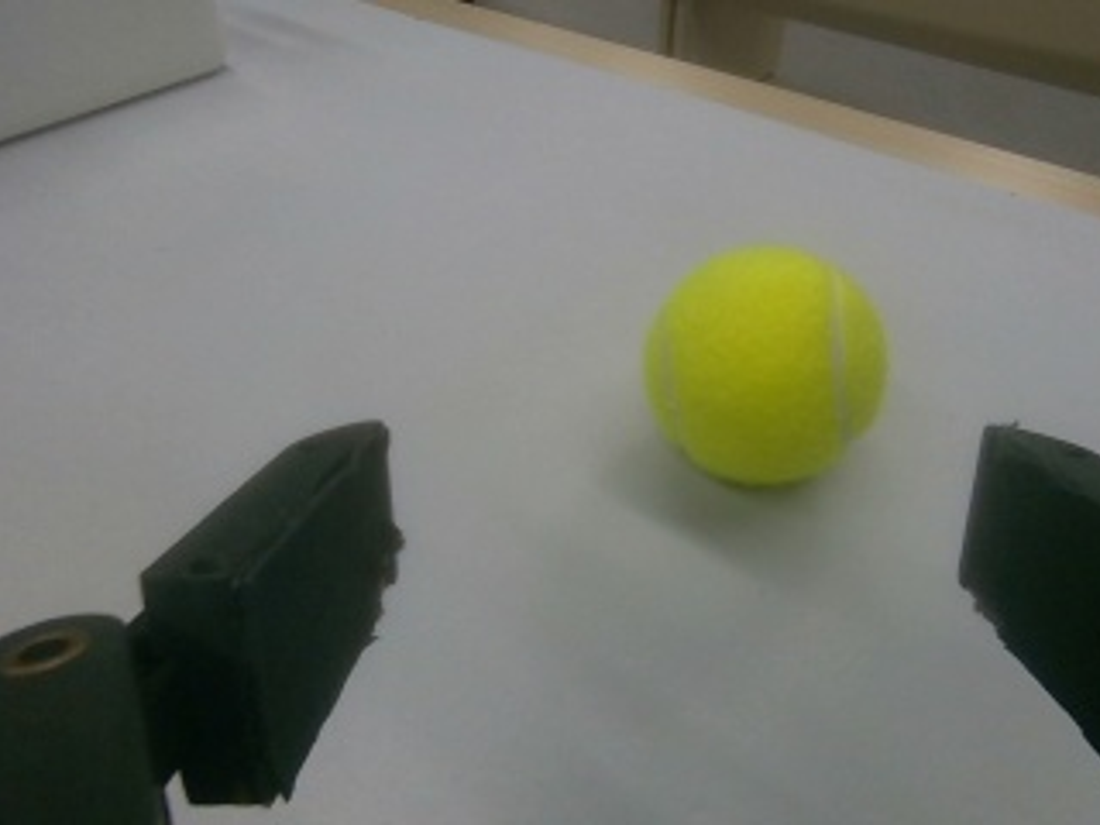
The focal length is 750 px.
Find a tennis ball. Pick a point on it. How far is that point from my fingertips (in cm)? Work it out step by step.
Where the fingertips would meet: pixel (669, 455), depth ≈ 11.2 cm
Tennis ball: pixel (764, 338), depth ≈ 18.8 cm
Forward = object depth - fingertip depth = 18.8 - 11.2 = 7.6 cm
Right of the fingertips ≈ 3.0 cm
Down from the fingertips ≈ -2.5 cm
Distance = √(forward² + right² + down²) = √(7.6² + 3.0² + (-2.5)²) = 8.5 cm
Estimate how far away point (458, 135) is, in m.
0.389
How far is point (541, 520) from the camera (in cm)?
22.2
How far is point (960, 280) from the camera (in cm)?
31.5
